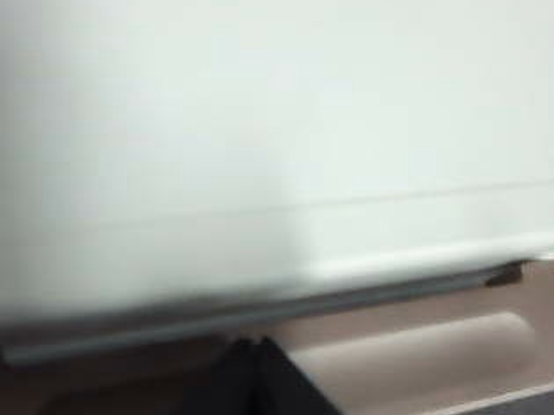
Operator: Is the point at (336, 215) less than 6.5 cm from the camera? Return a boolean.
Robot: false
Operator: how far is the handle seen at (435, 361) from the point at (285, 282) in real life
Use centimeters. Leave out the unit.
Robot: 3.9
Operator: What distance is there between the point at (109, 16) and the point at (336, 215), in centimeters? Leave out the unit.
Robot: 5.1
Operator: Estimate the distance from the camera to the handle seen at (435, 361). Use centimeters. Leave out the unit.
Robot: 15.3
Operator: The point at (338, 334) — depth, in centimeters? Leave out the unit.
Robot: 14.6
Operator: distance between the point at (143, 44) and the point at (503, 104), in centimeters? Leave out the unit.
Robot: 7.4
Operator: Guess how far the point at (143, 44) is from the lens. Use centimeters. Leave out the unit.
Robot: 13.4
